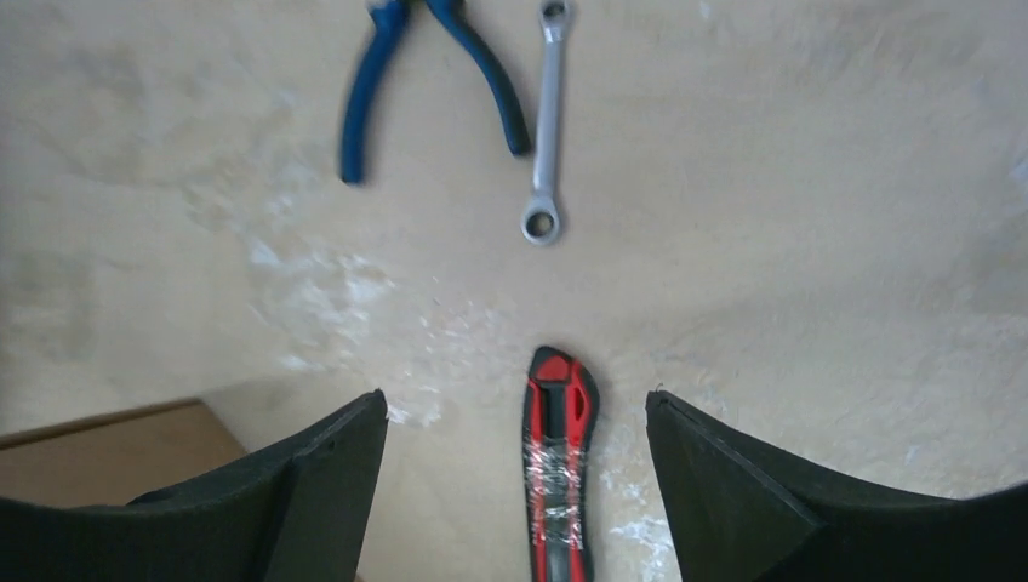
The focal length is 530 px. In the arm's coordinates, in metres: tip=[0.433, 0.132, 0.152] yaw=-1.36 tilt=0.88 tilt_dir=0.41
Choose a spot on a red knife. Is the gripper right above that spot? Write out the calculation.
Red knife: pixel (559, 474)
Spot straight below the gripper: (577, 359)
Gap right in the picture ≈ -0.009 m
Gap up in the picture ≈ -0.058 m
Picture right, in the arm's axes = (cos(yaw), sin(yaw)) = (cos(-1.36), sin(-1.36)) = (0.209, -0.978)
Picture up, in the arm's axes = (-sin(yaw), cos(yaw)) = (0.978, 0.209)
Move = gap right · picture right + gap up · picture up = -0.009 · (0.209, -0.978) + (-0.058) · (0.978, 0.209) = (-0.059, -0.003) m
Goal = tip + move = (0.433, 0.132) + (-0.059, -0.003) = (0.374, 0.129) m
Length of the move = √((-0.059)² + (-0.003)²) = 0.059 m
Lined up (within 0.02 m)? 0.059 ≥ 0.02, so no
